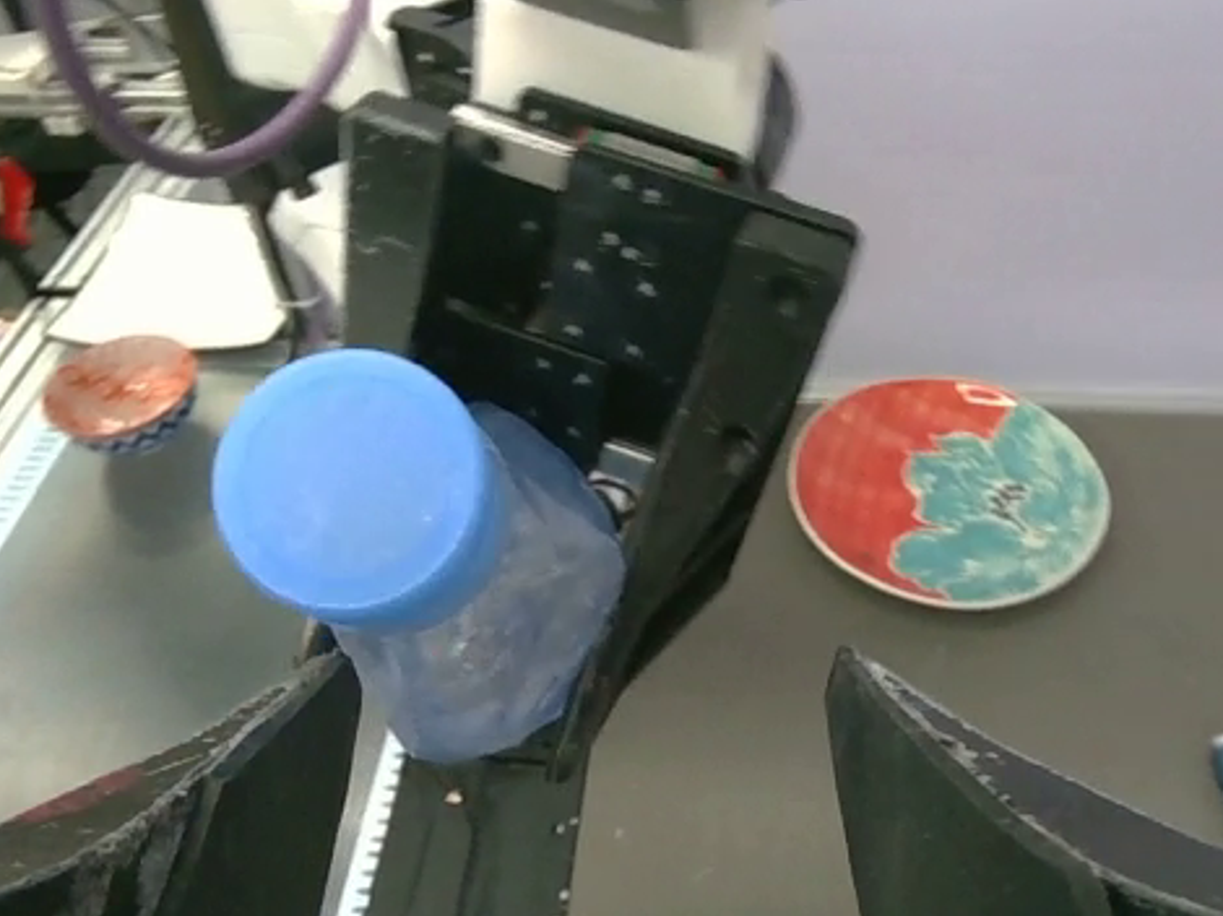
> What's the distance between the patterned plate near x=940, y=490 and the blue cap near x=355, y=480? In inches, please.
26.5 in
